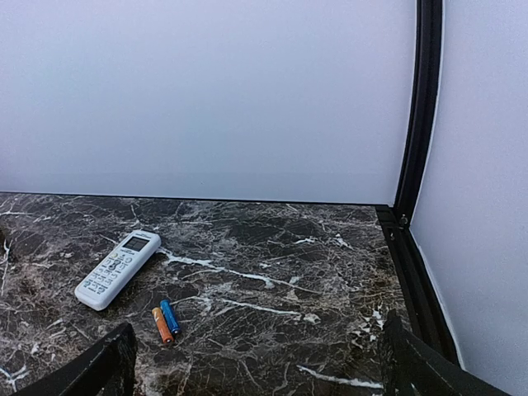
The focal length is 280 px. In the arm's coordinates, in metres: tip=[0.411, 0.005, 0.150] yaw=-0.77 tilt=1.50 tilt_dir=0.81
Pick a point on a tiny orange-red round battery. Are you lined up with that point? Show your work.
Tiny orange-red round battery: at (167, 337)
Where the gripper would land if lowered vertically: below the picture
Offset right in the picture: about -0.089 m
Offset up in the picture: about 0.084 m
Picture right, in the arm's axes = (cos(yaw), sin(yaw)) = (cos(-0.77), sin(-0.77)) = (0.718, -0.696)
Picture up, in the arm's axes = (-sin(yaw), cos(yaw)) = (0.696, 0.718)
Move = offset right * picture right + offset up * picture up = -0.089 * (0.718, -0.696) + 0.084 * (0.696, 0.718) = (-0.005, 0.122) m
Target = tip + move = (0.411, 0.005) + (-0.005, 0.122) = (0.406, 0.127) m
Distance to move = sqrt((-0.005)^2 + 0.122^2) = 0.122 m
Lined up (within 0.02 m)? 0.122 >= 0.02, so no
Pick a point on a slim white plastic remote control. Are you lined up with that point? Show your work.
Slim white plastic remote control: at (103, 284)
Where the gripper would land if lowered vertically: below the picture
Offset right in the picture: about -0.178 m
Offset up in the picture: about 0.137 m
Picture right, in the arm's axes = (cos(yaw), sin(yaw)) = (cos(-0.77), sin(-0.77)) = (0.718, -0.696)
Picture up, in the arm's axes = (-sin(yaw), cos(yaw)) = (0.696, 0.718)
Move = offset right * picture right + offset up * picture up = -0.178 * (0.718, -0.696) + 0.137 * (0.696, 0.718) = (-0.032, 0.222) m
Target = tip + move = (0.411, 0.005) + (-0.032, 0.222) = (0.379, 0.227) m
Distance to move = sqrt((-0.032)^2 + 0.222^2) = 0.224 m
Lined up (within 0.02 m)? 0.224 >= 0.02, so no
